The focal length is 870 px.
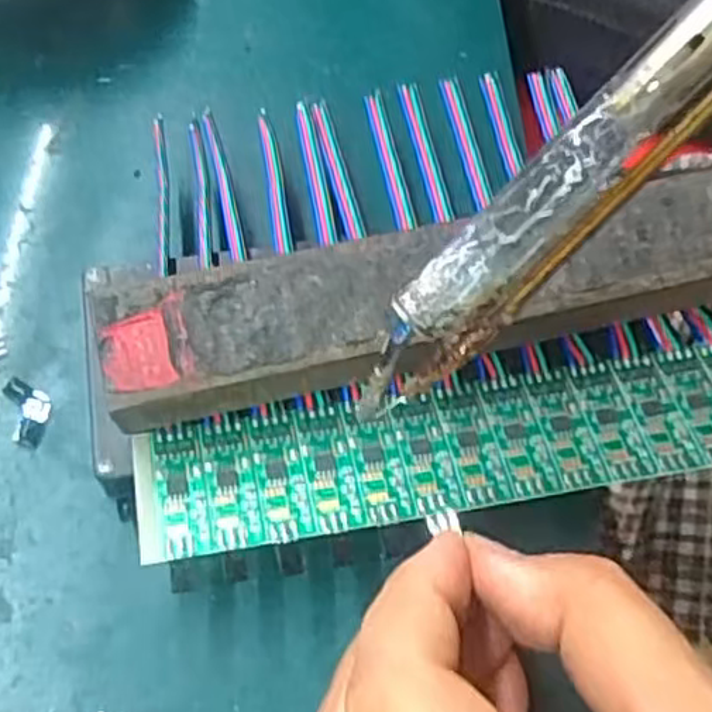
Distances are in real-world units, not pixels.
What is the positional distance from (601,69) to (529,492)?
46.6cm

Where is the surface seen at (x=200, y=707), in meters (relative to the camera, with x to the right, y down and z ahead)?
(-0.036, 0.081, 0.209)

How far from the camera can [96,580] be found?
21.8 cm

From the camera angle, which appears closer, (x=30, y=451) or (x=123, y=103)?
(x=30, y=451)

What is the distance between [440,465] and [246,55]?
0.160 m

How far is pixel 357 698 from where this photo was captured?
0.153m

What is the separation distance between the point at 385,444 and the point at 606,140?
9.2 centimetres

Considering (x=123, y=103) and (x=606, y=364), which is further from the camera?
(x=123, y=103)

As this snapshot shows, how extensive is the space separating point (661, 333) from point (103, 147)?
176 millimetres

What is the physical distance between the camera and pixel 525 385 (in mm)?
231

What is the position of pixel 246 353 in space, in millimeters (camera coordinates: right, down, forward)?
(-26, -1, 203)

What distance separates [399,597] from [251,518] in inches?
1.98

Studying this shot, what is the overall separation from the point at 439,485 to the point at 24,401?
11.1 cm

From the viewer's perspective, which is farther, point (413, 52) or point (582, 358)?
point (413, 52)

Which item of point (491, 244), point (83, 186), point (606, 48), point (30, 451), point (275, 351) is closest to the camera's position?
point (491, 244)

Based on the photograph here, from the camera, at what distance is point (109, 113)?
276 millimetres

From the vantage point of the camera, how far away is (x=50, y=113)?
0.885ft

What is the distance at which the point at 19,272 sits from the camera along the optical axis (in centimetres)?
24.7

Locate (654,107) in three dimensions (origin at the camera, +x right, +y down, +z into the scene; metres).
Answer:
(0.055, -0.046, 0.163)

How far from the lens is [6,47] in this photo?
0.278 metres

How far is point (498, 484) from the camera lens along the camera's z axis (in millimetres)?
217

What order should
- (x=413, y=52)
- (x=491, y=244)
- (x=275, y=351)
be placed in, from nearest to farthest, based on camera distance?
(x=491, y=244), (x=275, y=351), (x=413, y=52)

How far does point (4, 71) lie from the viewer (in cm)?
27.6
